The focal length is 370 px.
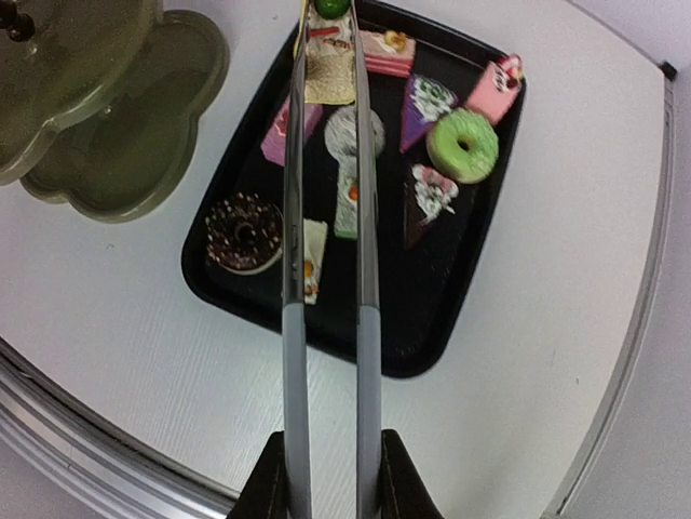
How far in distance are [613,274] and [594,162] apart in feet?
0.413

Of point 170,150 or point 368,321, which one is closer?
point 368,321

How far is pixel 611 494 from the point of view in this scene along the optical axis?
0.924ft

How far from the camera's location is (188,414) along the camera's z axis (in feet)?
1.031

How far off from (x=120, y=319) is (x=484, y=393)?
0.359 m

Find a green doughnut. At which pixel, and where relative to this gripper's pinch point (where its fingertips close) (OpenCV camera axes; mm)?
(463, 144), offset (118, -160, 229)

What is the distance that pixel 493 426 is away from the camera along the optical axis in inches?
12.51

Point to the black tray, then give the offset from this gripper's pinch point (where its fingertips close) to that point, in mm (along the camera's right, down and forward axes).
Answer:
(432,303), offset (86, -13, 232)

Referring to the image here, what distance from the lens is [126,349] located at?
0.317m

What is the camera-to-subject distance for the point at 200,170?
1.087 feet

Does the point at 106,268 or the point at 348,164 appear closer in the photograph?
the point at 348,164

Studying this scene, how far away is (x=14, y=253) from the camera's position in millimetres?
320

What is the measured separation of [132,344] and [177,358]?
51mm

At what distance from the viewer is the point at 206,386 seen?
317 millimetres

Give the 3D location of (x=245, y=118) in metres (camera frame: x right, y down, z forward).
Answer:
(-0.083, -0.127, 0.310)

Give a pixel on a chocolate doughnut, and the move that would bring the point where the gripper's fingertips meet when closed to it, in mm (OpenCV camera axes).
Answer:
(244, 231), offset (-78, -76, 212)

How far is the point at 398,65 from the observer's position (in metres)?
0.321

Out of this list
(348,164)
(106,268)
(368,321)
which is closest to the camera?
(368,321)

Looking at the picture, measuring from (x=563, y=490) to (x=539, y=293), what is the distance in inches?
9.89

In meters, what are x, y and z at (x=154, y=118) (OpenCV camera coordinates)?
(-0.187, -0.144, 0.329)

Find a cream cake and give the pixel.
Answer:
(327, 67)
